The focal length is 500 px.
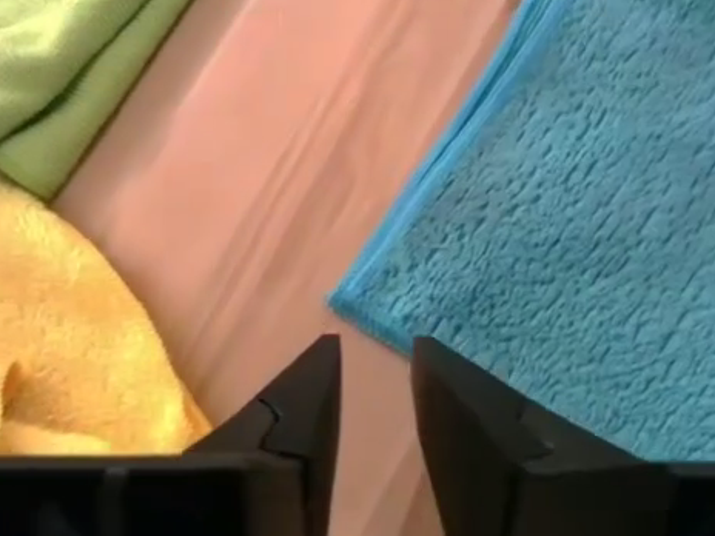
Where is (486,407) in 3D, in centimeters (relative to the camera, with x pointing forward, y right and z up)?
(7.2, 1.8, -2.0)

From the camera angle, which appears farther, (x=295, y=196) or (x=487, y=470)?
(x=295, y=196)

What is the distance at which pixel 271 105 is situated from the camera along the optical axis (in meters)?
0.189

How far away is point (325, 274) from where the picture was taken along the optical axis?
17.0 centimetres

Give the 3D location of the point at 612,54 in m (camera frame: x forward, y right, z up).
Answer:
(0.178, 0.089, 0.075)

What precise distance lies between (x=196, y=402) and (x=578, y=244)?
13.5 cm

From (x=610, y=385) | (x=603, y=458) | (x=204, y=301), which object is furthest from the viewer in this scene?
(x=204, y=301)

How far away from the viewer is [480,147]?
6.85 inches

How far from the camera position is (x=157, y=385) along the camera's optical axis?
156 millimetres

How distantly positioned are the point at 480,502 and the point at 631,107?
0.510 feet

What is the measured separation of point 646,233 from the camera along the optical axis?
0.161 meters

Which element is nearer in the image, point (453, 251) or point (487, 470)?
point (487, 470)

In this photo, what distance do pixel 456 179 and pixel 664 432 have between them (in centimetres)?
9.9

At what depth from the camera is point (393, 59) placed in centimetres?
18.8

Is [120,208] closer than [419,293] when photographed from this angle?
No

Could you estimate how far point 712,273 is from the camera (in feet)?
0.511

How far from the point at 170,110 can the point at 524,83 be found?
5.25 inches

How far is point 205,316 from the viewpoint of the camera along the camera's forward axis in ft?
0.560

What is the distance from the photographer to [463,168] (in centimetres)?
17.3

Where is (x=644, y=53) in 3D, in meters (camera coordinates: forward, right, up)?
(0.177, 0.100, 0.075)

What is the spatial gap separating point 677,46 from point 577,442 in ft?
0.563

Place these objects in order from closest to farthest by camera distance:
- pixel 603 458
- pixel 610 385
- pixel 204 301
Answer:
pixel 603 458
pixel 610 385
pixel 204 301
